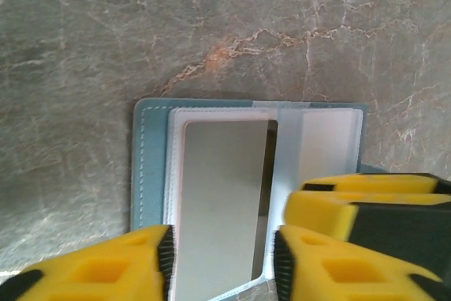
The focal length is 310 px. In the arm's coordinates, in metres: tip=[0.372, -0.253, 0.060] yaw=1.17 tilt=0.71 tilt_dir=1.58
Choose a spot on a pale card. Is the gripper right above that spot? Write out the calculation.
Pale card: pixel (219, 195)
Spot straight below the gripper: (163, 197)
Offset right in the image ≈ 0.027 m
Offset up in the image ≈ -0.006 m
Image right, in the arm's axes = (cos(yaw), sin(yaw)) = (cos(1.17), sin(1.17)) = (0.390, 0.921)
Image up, in the arm's axes = (-sin(yaw), cos(yaw)) = (-0.921, 0.390)
Move = offset right × image right + offset up × image up = 0.027 × (0.390, 0.921) + (-0.006) × (-0.921, 0.390) = (0.016, 0.023) m
Goal = tip + move = (0.372, -0.253) + (0.016, 0.023) = (0.388, -0.230) m
Length of the move = √(0.016² + 0.023²) = 0.028 m
Lined up (within 0.02 m)? 0.028 ≥ 0.02, so no
